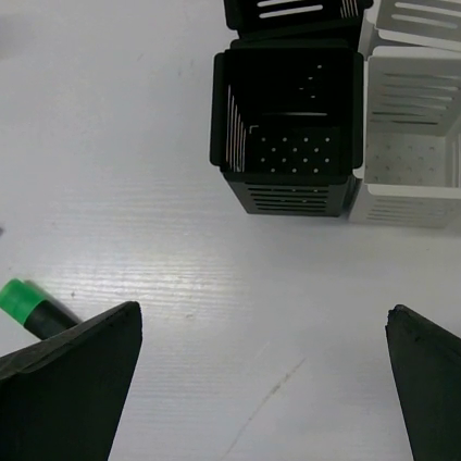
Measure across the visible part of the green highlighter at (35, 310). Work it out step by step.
Actual span ~ 2.8 cm
Opposite edges: (22, 326), (47, 297)
Span in pixels = sqrt((47 - 22)**2 + (326 - 297)**2) = 38 px
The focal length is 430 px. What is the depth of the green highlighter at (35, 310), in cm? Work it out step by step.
Distance from the camera = focal length * actual span / span in pixels = 430 * 2.8 / 38 = 31.7 cm
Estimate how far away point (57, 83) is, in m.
0.370
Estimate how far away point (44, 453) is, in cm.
9.0
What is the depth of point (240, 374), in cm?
32.8
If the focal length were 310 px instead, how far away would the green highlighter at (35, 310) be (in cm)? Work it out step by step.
Distance from the camera = focal length * actual span / span in pixels = 310 * 2.8 / 38 = 22.8 cm
